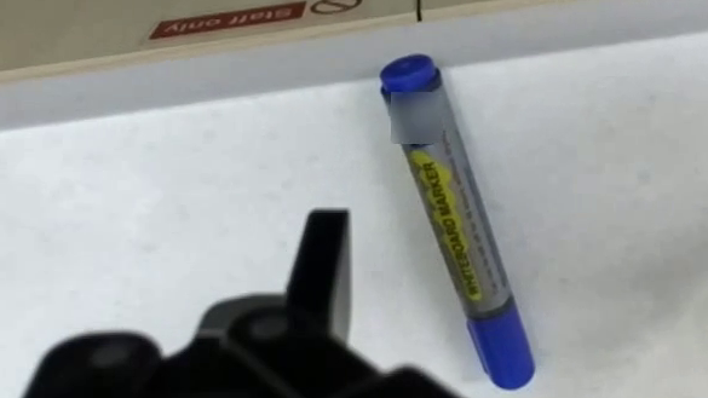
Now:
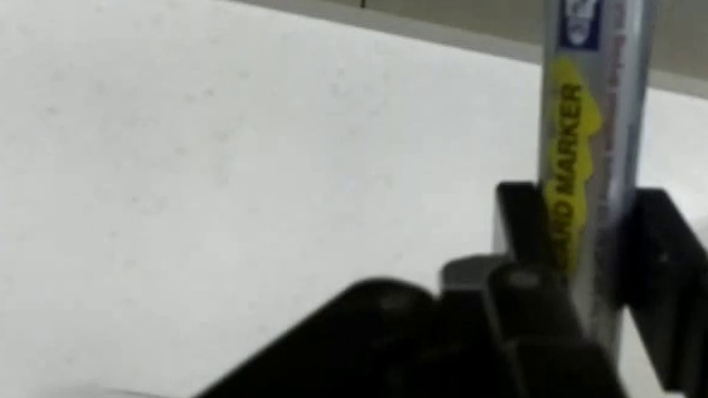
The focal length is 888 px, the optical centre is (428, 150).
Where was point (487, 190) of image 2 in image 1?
[604, 186]
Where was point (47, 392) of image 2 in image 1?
out of view
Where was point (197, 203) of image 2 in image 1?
hidden
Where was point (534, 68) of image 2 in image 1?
[614, 51]
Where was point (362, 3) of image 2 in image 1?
out of view
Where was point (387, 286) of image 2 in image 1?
on the gripper
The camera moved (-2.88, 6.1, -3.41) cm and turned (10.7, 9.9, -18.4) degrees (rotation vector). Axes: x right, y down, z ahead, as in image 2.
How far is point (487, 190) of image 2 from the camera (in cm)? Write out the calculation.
Same point in image 1: (604, 186)
Lens distortion: small
With the camera's turn undone = (604, 186) rotated by (-10.7, -9.9, 18.4) degrees = (406, 381)
Shift in y = 381 - 190 = 191 px
Pixels from centre = 381 - 150 = 231 px
Depth = (focal length · move down - pixels from centre · move ahead) / shift = (888 · 6.1 - 231 · (-3.41)) / 191 = (5416.8 - (-787.71)) / 191 = 6204.51 / 191 = 32.5 cm
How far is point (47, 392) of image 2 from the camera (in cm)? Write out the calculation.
Same point in image 1: out of view, so can't triangulate
Estimated depth ≈ 34.0 cm
